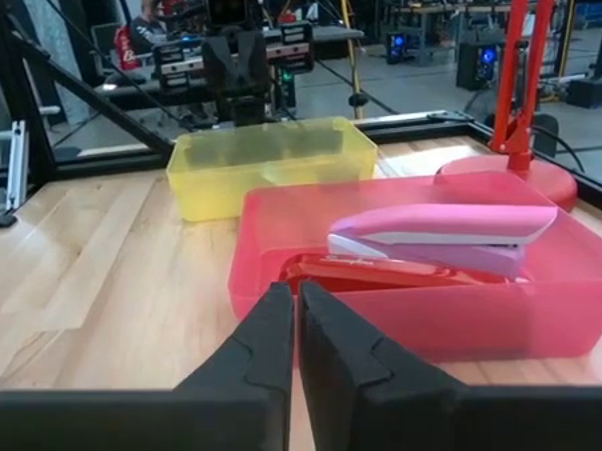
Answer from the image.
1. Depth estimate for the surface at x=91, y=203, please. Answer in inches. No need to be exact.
About 24 in
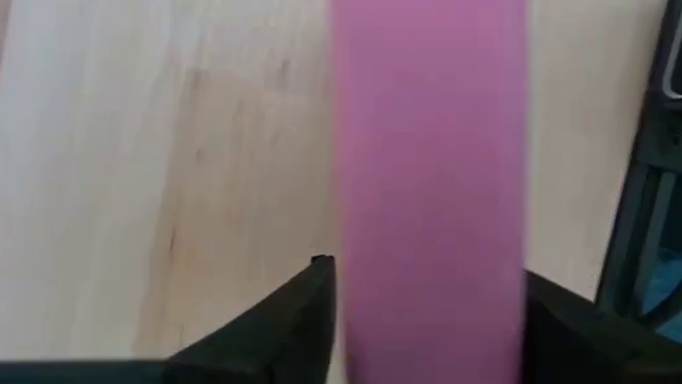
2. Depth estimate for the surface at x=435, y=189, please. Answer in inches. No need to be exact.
About 3 in
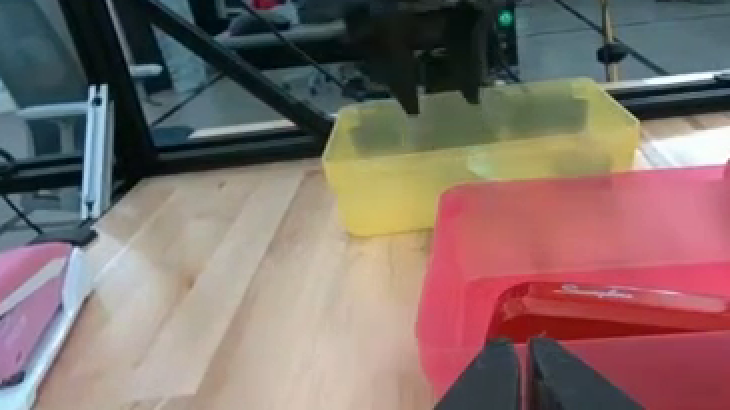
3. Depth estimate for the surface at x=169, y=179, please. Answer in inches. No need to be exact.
About 30 in
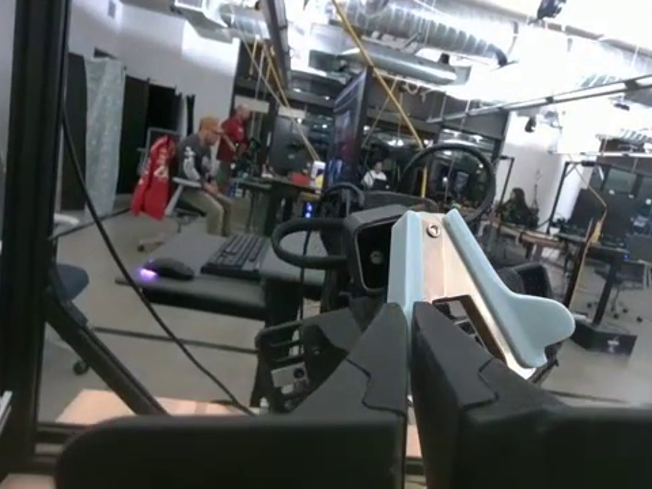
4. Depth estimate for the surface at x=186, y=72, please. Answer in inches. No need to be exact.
About 223 in
